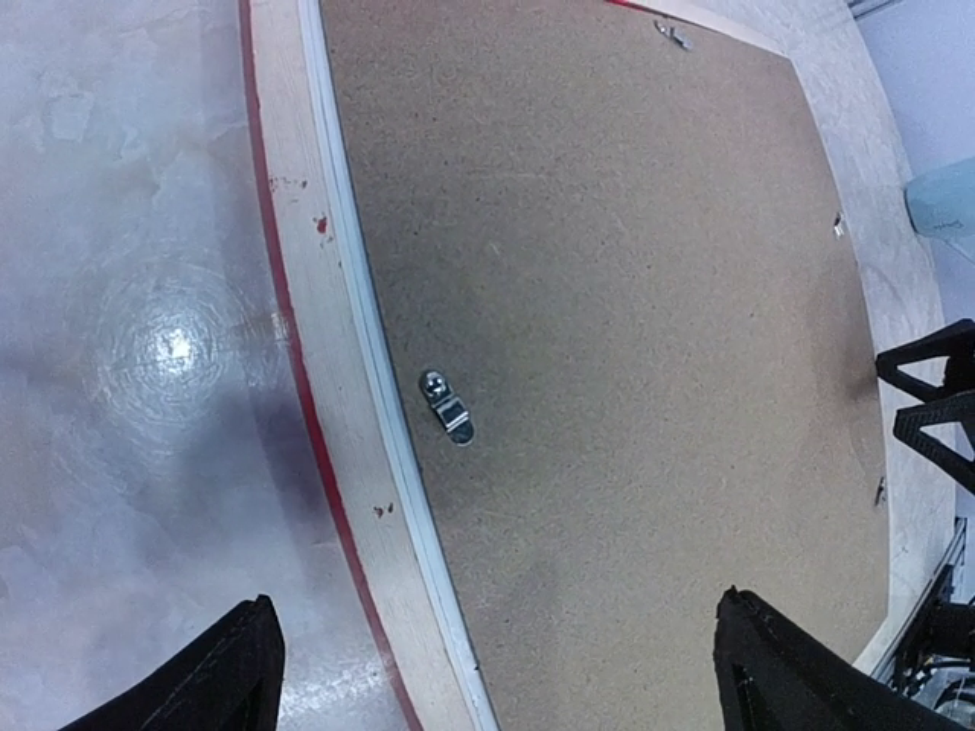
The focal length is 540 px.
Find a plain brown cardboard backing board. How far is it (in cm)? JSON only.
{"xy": [597, 204], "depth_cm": 18.8}
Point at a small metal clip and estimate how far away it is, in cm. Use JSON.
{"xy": [448, 407], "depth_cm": 15.5}
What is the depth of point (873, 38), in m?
0.526
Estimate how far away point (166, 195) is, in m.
0.129
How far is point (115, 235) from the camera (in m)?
0.121
